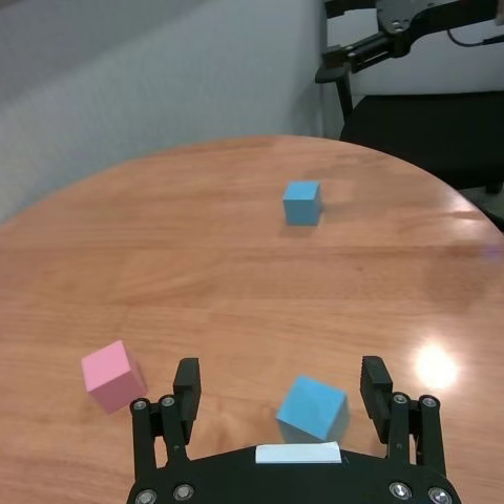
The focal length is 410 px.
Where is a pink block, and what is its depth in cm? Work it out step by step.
Position in the image: (113, 377)
Edges: (99, 350), (126, 404)
Apparent size = √((126 − 99)² + (404 − 350)²) = 60 px
Physical size ≈ 4.2 cm
Depth = focal length × physical size ÷ apparent size = 410 × 4.2 ÷ 60 = 28.7 cm
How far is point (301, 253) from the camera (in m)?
0.36
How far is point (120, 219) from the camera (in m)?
0.47
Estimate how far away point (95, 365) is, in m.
0.28
